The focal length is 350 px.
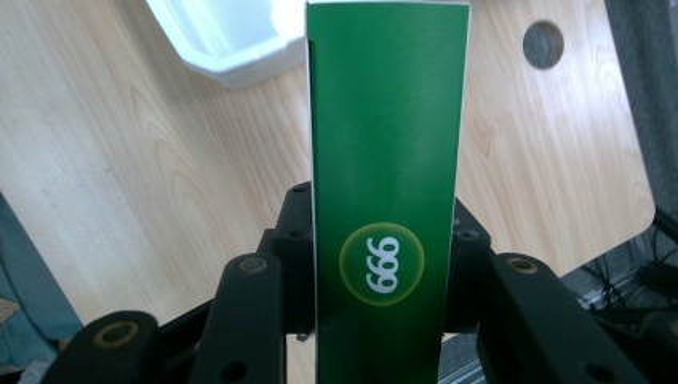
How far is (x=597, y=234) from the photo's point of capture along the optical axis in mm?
399

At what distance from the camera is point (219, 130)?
304 millimetres

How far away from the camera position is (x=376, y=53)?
6.1 cm

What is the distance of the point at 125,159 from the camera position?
0.956 feet

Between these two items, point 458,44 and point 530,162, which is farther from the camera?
point 530,162

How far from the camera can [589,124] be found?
1.248 feet

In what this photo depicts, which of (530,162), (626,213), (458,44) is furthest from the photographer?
(626,213)

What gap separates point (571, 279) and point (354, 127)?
1417 millimetres

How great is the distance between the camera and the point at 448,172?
6.6cm

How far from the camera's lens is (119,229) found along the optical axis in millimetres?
296

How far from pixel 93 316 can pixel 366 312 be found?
12.82 inches

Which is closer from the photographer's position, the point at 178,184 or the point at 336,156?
the point at 336,156

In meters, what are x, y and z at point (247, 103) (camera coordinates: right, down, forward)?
(-0.080, -0.078, 0.306)

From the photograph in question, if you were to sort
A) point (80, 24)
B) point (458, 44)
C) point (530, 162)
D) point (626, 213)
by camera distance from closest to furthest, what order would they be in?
1. point (458, 44)
2. point (80, 24)
3. point (530, 162)
4. point (626, 213)

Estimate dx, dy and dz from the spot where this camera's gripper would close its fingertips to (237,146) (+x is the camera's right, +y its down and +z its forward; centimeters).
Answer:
(-9.8, -4.7, 19.6)

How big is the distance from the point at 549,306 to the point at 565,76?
0.396 metres

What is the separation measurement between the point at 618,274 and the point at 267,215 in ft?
4.600

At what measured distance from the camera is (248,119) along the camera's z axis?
0.308 meters

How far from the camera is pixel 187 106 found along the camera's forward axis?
0.296 m

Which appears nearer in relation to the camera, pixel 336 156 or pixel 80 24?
pixel 336 156

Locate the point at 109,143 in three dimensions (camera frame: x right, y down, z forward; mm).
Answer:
(-190, -40, 287)

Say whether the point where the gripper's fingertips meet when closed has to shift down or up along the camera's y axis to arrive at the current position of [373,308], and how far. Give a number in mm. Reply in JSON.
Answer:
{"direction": "down", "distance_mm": 18}

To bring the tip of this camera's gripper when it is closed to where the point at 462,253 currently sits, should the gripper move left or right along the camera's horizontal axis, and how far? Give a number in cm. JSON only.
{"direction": "right", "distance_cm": 1.9}

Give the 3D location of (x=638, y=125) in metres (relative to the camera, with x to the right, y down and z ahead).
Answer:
(1.027, -0.226, 1.179)

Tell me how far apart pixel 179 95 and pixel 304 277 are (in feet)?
0.884

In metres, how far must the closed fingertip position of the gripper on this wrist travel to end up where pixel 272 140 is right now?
0.219

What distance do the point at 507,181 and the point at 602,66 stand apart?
0.543 feet
